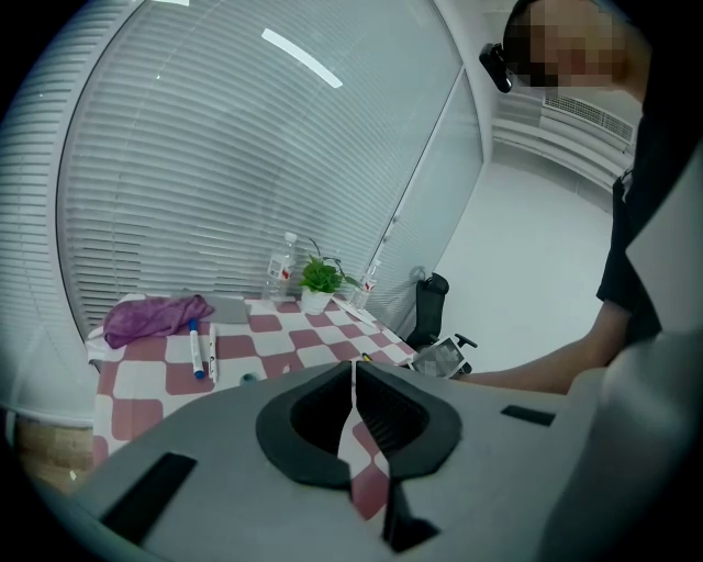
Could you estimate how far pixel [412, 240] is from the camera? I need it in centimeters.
~105.1 centimetres
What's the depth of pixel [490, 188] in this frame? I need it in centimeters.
~132.7 centimetres
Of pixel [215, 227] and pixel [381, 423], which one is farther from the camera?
pixel [215, 227]
